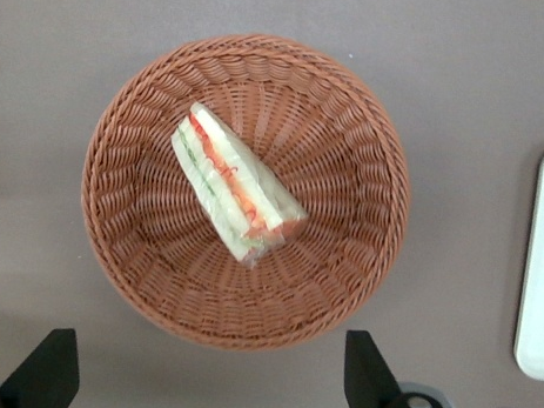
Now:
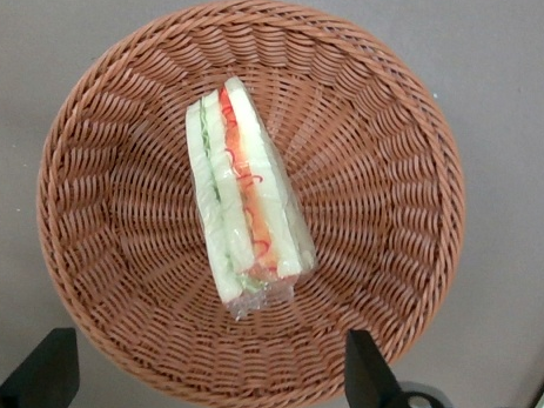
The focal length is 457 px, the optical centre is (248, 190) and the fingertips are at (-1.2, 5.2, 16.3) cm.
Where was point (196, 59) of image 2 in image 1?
[164, 99]
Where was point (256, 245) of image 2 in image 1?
[248, 214]
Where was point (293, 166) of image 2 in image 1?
[263, 149]
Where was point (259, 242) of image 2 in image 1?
[249, 212]
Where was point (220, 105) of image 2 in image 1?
[192, 126]
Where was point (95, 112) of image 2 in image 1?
[108, 165]
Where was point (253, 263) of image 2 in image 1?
[248, 228]
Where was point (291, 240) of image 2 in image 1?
[270, 203]
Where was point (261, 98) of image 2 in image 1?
[221, 109]
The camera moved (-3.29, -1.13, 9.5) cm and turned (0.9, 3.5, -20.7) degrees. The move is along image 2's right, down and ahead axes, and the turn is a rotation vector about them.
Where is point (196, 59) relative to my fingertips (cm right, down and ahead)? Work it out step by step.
In image 1: (164, 99)
Lens distortion: small, but the parallax is too slight for a reliable depth
Depth ~ 31.7 cm
Right of the camera = (x - centre x) * depth / focal length = (196 - 248) * 31.7 / 457 = -3.6 cm
Down from the camera = (y - centre y) * depth / focal length = (59 - 190) * 31.7 / 457 = -9.1 cm
Offset = (right, down, depth) - fingertips = (-3.6, -9.1, 31.7) - (-1.2, 5.2, 16.3) = (-2.4, -14.3, 15.4) cm
Is that point where the fingertips would close? no
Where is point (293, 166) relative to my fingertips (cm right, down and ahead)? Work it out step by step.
In image 1: (263, 149)
Lens distortion: small
With the camera's turn undone = (263, 149) rotated by (-0.9, -3.5, 20.7) degrees = (248, 159)
Parallax in x = 248 - 293 = -45 px
Pixels from centre = 248 - 248 = 0 px
Depth = (focal length * move right - pixels from centre * move ahead) / parallax = (457 * (-3.29) - 0 * 9.5) / (-45) = (-1503.53 - 0) / (-45) = -1503.53 / (-45) = 33.4 cm
Right of the camera = (x - centre x) * depth / focal length = (293 - 248) * 33.4 / 457 = 3.3 cm
Down from the camera = (y - centre y) * depth / focal length = (166 - 190) * 33.4 / 457 = -1.8 cm
Offset = (right, down, depth) - fingertips = (3.3, -1.8, 33.4) - (-1.2, 5.2, 16.3) = (4.5, -7.0, 17.1) cm
Is that point where the fingertips would close? no
